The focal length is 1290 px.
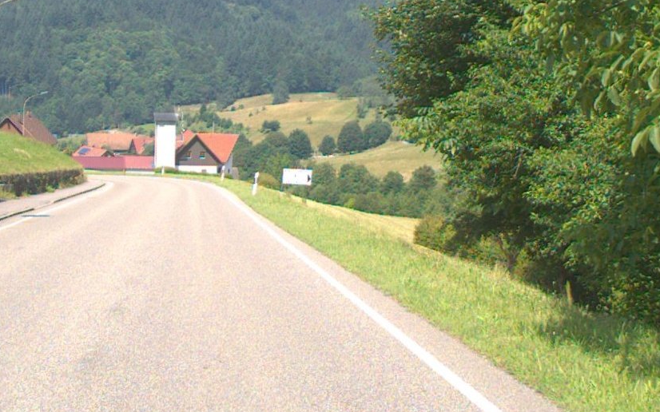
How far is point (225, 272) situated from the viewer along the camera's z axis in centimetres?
1774

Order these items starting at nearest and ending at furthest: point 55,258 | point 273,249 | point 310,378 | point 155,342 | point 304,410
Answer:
point 304,410 → point 310,378 → point 155,342 → point 55,258 → point 273,249

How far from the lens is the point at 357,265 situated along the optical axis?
18830mm

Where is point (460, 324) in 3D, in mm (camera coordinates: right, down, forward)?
(1220, 1061, 12348)

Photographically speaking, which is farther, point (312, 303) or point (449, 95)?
point (449, 95)

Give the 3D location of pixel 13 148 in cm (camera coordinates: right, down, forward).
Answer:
(-1499, -261, 6020)

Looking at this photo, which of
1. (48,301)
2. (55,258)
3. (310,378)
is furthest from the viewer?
(55,258)

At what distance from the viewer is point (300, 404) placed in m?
8.20

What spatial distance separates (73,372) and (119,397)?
101 centimetres

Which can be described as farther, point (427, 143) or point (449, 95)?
point (449, 95)

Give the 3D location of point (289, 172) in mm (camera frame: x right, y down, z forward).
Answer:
(-1992, -1574, 63821)

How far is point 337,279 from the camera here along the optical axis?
17.2 metres

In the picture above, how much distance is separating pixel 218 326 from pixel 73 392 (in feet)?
11.5

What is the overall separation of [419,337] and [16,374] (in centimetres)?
400

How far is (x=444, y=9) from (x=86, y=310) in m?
12.0

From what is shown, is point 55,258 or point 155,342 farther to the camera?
point 55,258

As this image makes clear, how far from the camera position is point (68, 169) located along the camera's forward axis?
2754 inches

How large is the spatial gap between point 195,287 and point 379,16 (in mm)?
10807

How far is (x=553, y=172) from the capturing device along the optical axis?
19342 millimetres

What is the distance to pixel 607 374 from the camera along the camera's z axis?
909 cm

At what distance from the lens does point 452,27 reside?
77.4 feet

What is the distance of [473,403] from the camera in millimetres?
8542

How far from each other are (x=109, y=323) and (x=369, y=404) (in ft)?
13.7
